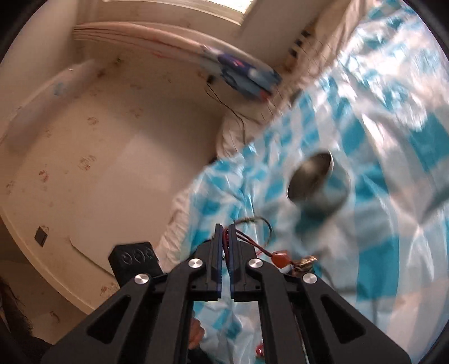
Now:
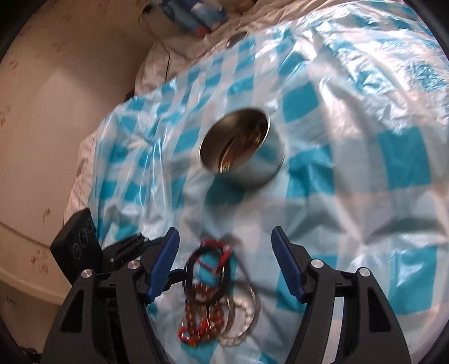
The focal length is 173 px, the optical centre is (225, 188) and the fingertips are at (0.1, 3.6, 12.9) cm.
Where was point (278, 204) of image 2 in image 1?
[349, 217]
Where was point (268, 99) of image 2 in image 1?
[331, 143]
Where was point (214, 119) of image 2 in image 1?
[294, 168]
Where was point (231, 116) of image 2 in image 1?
[307, 165]
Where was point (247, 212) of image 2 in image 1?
[327, 231]
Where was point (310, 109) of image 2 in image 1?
[360, 139]
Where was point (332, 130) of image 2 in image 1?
[377, 148]
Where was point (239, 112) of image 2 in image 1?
[312, 159]
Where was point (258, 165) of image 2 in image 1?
[330, 192]
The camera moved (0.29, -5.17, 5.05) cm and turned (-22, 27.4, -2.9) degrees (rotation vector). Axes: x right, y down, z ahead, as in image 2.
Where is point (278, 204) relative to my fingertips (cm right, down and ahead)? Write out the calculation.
Match in image 1: (349, 217)
Lens distortion: too large to triangulate
Estimated depth ~ 17.1 cm
Right of the camera ~ 5.5 cm
Down from the camera ~ 1.6 cm
Offset = (right, down, depth) - fingertips = (5.5, 1.6, 17.1) - (0.1, 3.6, 12.9) = (5.4, -2.0, 4.2) cm
Would closing now pinch that exact spot? no
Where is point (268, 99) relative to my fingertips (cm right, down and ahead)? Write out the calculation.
Match in image 1: (331, 143)
Lens distortion: too large to triangulate
Estimated depth ~ 24.2 cm
Right of the camera ~ 6.7 cm
Down from the camera ~ -14.0 cm
Offset = (right, down, depth) - fingertips = (6.7, -14.0, 24.2) - (0.1, 3.6, 12.9) = (6.6, -17.6, 11.3) cm
Would closing now pinch that exact spot? no
